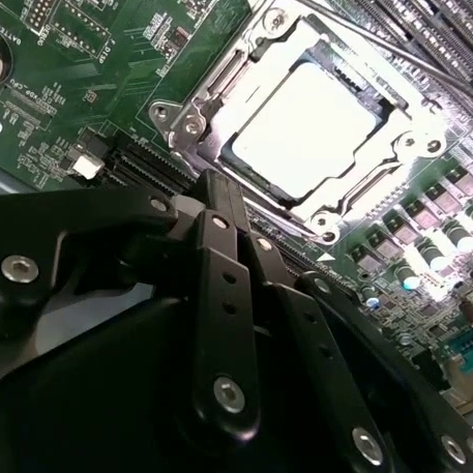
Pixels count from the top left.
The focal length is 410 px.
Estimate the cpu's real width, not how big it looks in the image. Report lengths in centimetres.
4.4 centimetres
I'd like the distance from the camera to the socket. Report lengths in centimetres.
15.5 centimetres
